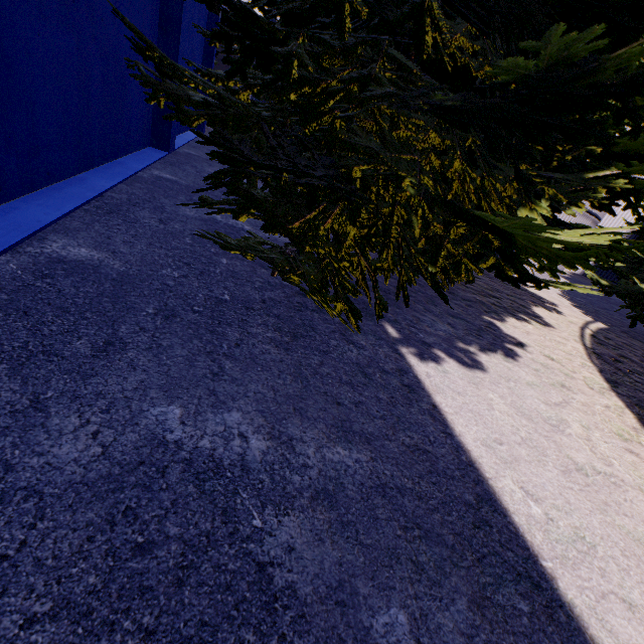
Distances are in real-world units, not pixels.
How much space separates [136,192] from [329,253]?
13.0 feet

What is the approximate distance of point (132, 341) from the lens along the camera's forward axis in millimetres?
2490

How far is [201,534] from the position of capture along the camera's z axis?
1552 mm

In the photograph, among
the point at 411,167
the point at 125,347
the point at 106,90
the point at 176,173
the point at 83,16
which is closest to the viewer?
the point at 125,347

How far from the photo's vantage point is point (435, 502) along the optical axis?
2154 mm

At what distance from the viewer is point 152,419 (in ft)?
6.52

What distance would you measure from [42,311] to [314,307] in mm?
2580

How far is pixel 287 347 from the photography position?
311 cm

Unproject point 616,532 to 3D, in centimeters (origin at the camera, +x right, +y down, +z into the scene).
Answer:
(226, 162, 247)

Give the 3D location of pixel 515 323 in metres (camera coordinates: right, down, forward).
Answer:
(3.85, 0.03, 6.41)

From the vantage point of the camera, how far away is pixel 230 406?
7.47ft

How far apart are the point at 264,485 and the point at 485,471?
5.90 ft

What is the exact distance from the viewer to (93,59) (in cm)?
495

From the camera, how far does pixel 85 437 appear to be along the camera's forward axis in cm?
176

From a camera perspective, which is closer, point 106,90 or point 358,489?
point 358,489

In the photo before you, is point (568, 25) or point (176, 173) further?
point (176, 173)

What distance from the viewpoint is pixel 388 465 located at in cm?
229

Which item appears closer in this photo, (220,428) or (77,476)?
(77,476)

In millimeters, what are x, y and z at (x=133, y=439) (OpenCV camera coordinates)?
(-1078, 670, 1840)

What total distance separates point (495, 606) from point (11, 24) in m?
6.16

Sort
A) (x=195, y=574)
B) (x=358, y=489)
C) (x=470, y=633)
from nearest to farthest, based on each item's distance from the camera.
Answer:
(x=195, y=574), (x=470, y=633), (x=358, y=489)

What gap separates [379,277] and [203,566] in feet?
17.1

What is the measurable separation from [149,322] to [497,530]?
304cm
